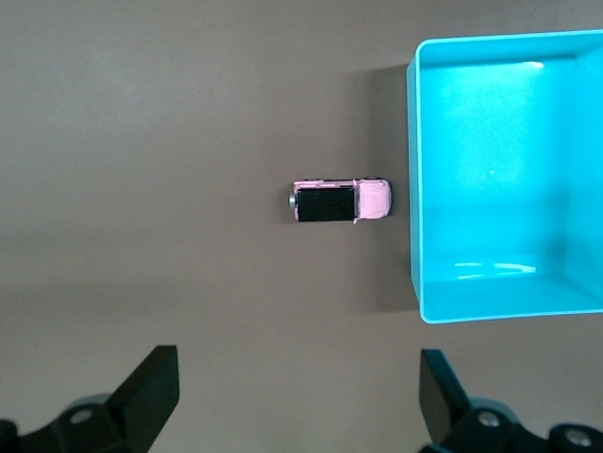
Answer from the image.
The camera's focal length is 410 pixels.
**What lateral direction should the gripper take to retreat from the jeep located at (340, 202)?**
left

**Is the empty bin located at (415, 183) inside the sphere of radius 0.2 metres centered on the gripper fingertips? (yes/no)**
no

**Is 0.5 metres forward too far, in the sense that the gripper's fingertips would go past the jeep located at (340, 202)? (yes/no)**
yes

